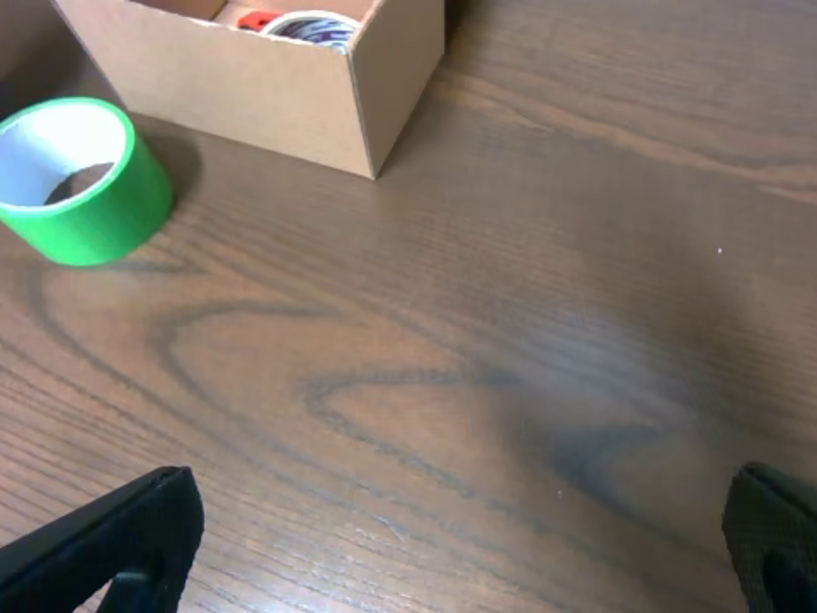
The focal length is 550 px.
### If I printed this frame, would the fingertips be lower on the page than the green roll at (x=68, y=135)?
Yes

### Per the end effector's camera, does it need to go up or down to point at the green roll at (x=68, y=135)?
Up

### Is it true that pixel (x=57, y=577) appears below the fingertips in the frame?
Yes

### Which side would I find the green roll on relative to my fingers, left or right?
Left

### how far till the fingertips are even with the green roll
Roughly 10.9 in

